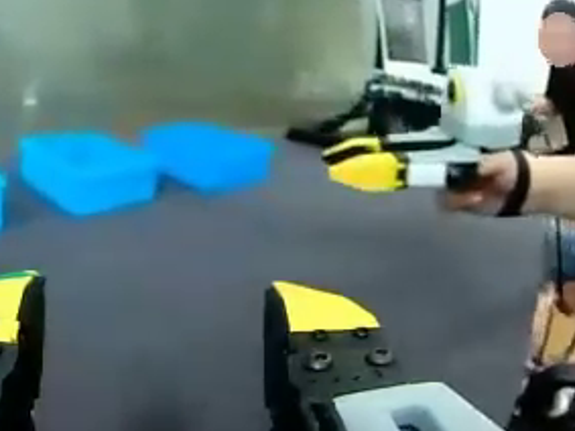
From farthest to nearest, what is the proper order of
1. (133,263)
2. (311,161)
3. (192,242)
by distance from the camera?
(311,161)
(192,242)
(133,263)

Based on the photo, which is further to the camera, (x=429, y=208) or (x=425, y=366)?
(x=429, y=208)

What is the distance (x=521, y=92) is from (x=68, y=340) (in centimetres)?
40.2

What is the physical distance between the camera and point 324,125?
2.968 feet

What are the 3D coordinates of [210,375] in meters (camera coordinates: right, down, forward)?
(-0.040, 0.098, 0.247)

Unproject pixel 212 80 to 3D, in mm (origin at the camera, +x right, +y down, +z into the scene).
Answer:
(-158, -289, 882)

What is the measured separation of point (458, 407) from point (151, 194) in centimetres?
45.5

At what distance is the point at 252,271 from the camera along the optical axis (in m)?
0.378

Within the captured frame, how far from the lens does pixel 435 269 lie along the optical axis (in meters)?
0.413

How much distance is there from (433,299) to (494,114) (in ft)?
0.537

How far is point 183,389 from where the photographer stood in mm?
230

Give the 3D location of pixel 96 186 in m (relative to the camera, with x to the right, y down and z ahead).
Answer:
(-0.193, -0.026, 0.409)

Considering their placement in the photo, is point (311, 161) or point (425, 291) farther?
point (311, 161)

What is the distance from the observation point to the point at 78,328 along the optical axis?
257 mm

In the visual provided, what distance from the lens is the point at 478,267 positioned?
41.8 centimetres

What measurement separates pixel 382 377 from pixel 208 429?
16.0 cm

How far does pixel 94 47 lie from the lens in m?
0.634

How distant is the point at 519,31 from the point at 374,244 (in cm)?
225.8

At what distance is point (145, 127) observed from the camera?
2.562 ft

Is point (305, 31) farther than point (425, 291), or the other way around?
point (305, 31)

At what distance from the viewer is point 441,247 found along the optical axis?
46.4 cm

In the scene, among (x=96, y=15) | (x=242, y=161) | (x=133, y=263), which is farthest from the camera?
(x=96, y=15)

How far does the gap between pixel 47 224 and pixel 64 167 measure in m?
0.066
